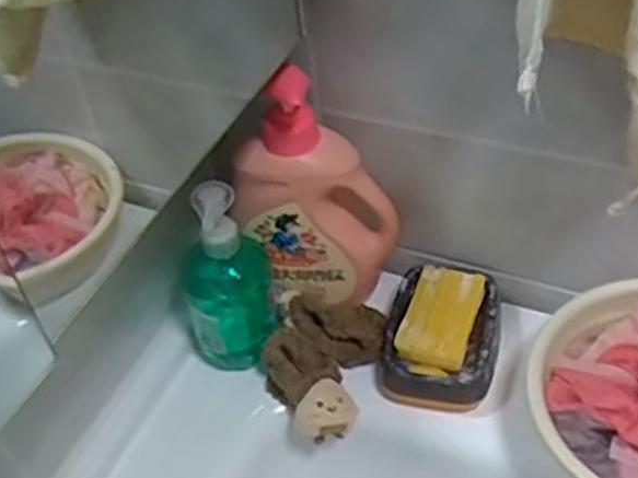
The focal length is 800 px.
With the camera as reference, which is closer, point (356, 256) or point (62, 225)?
point (356, 256)

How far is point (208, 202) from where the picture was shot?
0.59 metres

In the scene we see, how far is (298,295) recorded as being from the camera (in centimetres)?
71.3

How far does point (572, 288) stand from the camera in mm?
711

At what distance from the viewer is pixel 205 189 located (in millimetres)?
598

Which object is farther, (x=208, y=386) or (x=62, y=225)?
(x=62, y=225)

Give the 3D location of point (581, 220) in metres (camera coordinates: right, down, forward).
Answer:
(0.215, -0.015, 0.653)

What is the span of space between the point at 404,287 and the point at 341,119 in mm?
160

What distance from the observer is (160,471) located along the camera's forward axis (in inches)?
26.45

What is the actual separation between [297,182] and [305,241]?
0.06 metres

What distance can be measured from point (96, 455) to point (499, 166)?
400 mm

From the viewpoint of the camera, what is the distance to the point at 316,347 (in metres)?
0.69

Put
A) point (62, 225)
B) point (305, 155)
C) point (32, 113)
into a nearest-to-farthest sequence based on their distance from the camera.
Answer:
point (305, 155)
point (62, 225)
point (32, 113)

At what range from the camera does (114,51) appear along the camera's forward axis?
0.72 meters

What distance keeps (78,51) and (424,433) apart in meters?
0.47

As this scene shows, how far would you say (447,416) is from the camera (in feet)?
2.21

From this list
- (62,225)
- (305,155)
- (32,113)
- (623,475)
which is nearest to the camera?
(623,475)

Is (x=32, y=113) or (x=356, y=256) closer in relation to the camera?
(x=356, y=256)

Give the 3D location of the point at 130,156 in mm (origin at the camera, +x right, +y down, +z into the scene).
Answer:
(-195, -85, 827)

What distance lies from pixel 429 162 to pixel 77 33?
1.131ft

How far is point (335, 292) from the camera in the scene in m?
0.72

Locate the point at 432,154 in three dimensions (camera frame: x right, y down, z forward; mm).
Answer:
(94, -70, 660)

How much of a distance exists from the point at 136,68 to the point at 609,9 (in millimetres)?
414
